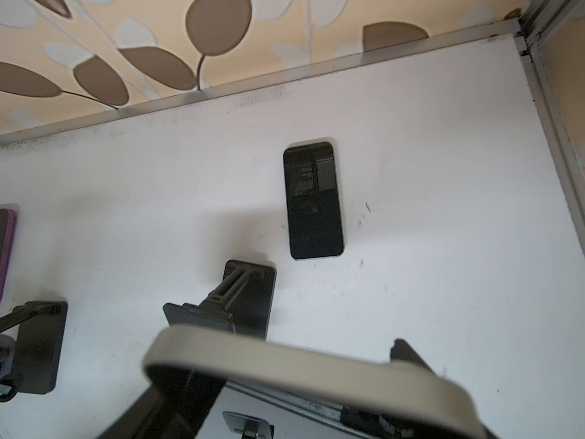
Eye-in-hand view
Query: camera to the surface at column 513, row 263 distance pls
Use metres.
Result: 0.286 metres
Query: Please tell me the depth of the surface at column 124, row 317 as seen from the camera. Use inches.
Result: 14.1 inches
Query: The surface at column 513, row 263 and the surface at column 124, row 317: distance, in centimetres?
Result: 51.0 centimetres
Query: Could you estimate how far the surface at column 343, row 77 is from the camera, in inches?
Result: 14.3 inches
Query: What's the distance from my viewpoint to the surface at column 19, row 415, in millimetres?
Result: 362 millimetres
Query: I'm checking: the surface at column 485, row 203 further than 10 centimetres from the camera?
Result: Yes
